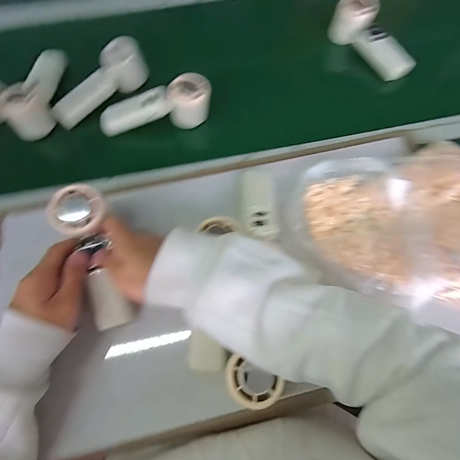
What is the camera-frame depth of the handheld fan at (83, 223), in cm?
30.8
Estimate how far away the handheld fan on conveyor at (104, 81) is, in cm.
45.0
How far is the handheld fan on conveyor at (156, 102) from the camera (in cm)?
43.2
